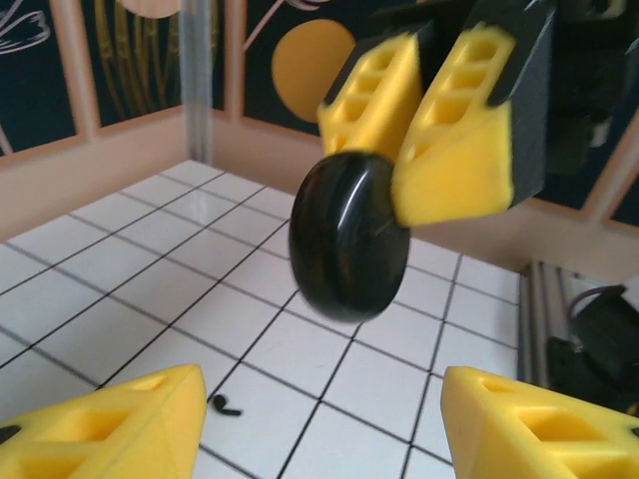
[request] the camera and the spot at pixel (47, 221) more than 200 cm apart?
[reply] no
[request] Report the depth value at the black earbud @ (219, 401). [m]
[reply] 0.392 m
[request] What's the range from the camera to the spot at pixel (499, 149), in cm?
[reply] 10.8 cm
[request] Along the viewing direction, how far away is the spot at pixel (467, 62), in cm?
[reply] 12.5 cm
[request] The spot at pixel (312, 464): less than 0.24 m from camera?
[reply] no
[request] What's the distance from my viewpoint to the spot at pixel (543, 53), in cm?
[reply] 11.3 cm
